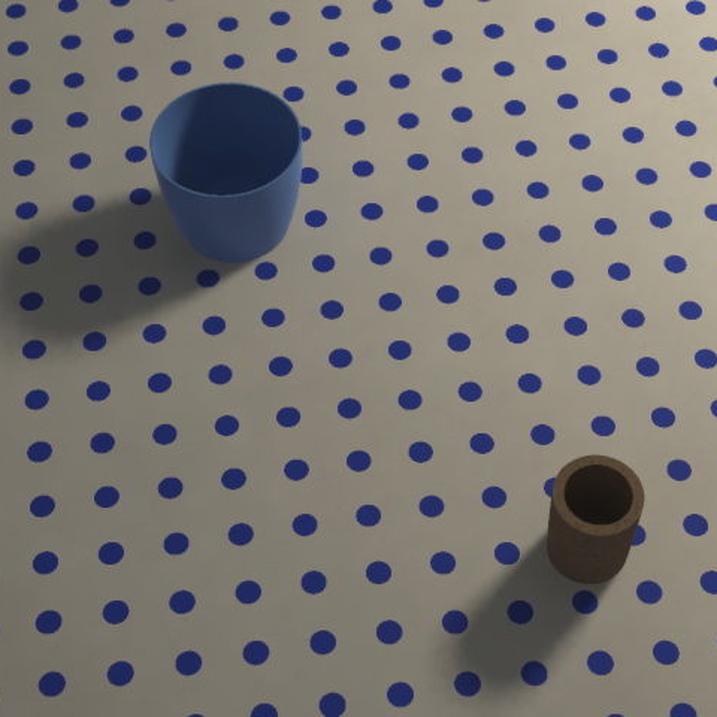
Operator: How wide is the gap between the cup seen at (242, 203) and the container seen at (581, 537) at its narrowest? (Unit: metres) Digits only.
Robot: 0.16
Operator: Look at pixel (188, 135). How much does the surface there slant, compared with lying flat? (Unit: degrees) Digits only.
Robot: 83
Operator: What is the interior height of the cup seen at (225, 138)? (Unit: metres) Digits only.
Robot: 0.05
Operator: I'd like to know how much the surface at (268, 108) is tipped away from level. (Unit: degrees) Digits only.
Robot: 87
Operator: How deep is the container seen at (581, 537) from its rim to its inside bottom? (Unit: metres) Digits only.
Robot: 0.04
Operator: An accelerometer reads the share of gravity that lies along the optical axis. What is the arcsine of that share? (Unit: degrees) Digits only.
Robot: 56
